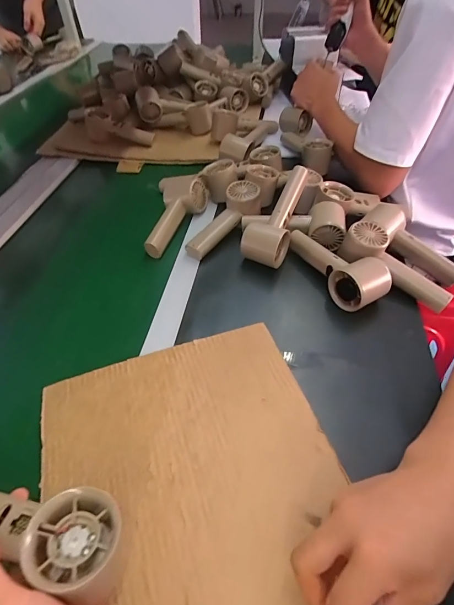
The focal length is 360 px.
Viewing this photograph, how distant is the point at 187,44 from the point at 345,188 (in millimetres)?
603

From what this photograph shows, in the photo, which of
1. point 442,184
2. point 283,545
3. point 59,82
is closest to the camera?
point 283,545

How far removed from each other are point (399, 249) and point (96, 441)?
0.465 meters

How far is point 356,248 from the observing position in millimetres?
474

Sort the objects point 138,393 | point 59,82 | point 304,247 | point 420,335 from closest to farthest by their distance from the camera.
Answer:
point 138,393
point 420,335
point 304,247
point 59,82

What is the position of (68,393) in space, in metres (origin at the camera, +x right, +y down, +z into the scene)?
(-0.174, 0.099, 0.390)

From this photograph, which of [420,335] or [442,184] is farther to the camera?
[442,184]

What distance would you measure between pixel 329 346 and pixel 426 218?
0.385 meters

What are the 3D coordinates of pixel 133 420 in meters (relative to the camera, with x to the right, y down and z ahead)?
(-0.097, 0.121, 0.366)

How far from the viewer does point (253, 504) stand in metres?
0.319

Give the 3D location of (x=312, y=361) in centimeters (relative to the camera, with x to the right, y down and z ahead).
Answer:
(10.1, 6.9, 41.8)

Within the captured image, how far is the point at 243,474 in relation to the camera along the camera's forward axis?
0.334m

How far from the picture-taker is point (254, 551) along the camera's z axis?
29.7 centimetres

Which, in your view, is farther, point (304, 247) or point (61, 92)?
point (61, 92)

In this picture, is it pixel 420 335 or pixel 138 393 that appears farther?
pixel 420 335

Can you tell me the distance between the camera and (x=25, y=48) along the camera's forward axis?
1.189m

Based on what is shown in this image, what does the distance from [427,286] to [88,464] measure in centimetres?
44.7

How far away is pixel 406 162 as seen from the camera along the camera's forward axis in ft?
1.883

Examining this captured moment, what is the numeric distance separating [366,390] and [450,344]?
2.242ft

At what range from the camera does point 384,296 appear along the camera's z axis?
47.6 centimetres

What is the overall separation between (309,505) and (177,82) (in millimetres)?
952

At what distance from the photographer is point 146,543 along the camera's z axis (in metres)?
0.298

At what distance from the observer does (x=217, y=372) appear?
0.401 m
